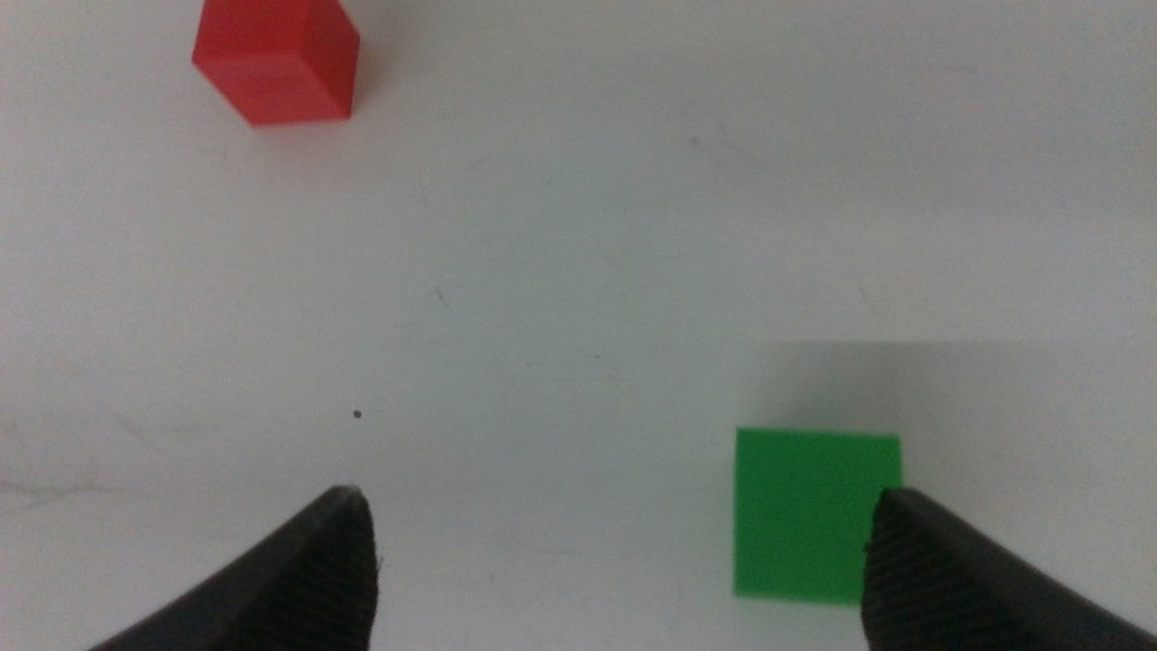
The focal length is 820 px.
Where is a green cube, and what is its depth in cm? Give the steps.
Pixel: (816, 512)
Edges: (811, 603), (819, 431)
Apparent span = sqrt((819 - 811)^2 + (603 - 431)^2) = 172 px
Actual span ≈ 5.2 cm
Distance = focal length * actual span / apparent span = 820 * 5.2 / 172 = 24.8 cm
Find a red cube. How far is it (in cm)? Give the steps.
Pixel: (273, 58)
Edges: (194, 64), (357, 64)
Apparent span = 357 - 194 = 163 px
Actual span ≈ 7.0 cm
Distance = focal length * actual span / apparent span = 820 * 7.0 / 163 = 35.2 cm
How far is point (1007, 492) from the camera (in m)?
0.29
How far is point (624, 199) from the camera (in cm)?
35.2
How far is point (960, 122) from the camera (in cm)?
34.2
